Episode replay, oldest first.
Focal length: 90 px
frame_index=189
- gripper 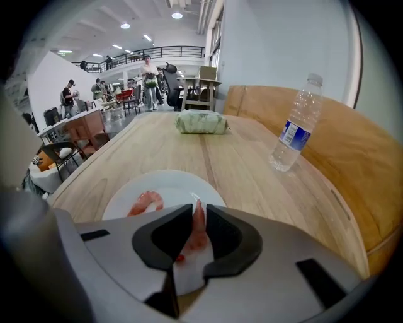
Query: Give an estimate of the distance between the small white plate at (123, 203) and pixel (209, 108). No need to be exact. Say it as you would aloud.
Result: one hundred fifty-four centimetres
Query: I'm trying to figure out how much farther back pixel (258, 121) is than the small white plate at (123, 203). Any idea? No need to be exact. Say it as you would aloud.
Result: fifty-two centimetres
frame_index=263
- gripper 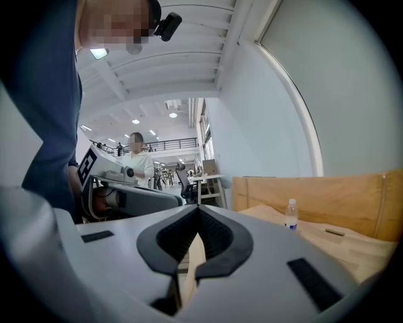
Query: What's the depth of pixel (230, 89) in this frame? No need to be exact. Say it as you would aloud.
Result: one hundred thirty-six centimetres
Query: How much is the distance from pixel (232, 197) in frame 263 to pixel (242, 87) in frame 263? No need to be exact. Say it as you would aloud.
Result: one hundred seventy-four centimetres
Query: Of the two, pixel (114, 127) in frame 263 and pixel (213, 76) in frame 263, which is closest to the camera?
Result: pixel (213, 76) in frame 263
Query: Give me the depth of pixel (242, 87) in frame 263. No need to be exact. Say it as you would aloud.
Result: one hundred four centimetres
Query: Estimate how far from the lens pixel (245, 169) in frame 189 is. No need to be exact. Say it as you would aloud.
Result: nineteen centimetres
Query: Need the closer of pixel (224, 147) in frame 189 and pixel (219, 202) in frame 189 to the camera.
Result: pixel (219, 202) in frame 189
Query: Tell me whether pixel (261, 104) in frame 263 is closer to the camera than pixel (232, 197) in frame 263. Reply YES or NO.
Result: YES
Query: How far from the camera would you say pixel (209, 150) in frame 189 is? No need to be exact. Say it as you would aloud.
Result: twenty-four centimetres
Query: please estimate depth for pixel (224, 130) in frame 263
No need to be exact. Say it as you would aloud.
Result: one hundred ninety-four centimetres
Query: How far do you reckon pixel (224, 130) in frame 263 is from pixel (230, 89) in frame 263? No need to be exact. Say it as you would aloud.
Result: eighty-one centimetres
